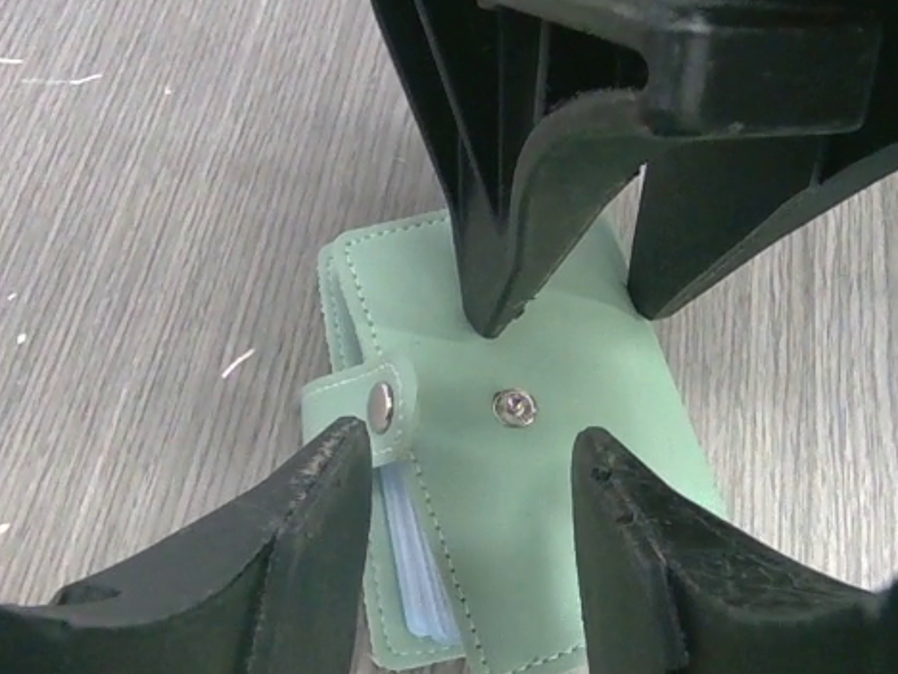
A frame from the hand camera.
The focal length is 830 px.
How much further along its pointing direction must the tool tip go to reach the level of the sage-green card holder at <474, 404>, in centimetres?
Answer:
Estimated 2.1 cm.
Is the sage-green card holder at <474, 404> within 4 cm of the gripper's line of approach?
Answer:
yes
